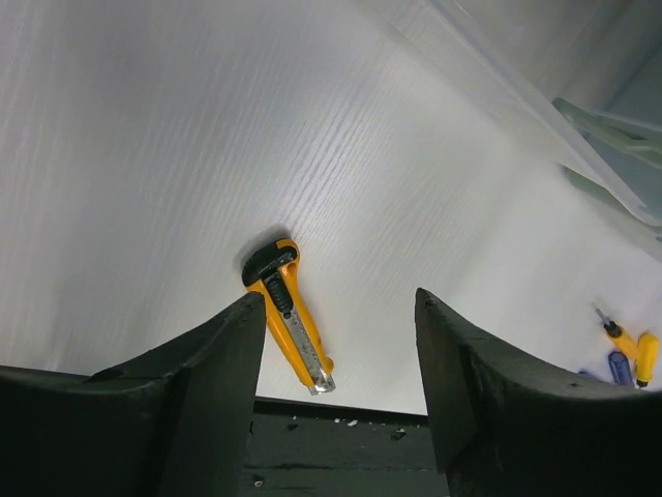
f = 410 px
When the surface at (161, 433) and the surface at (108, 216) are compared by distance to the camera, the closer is the surface at (161, 433).
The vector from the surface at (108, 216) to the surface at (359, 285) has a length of 16.7 centimeters.
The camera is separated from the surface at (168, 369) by 7.8 centimeters.
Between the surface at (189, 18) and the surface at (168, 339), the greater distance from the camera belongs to the surface at (168, 339).
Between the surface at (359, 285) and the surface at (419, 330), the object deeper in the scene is the surface at (359, 285).
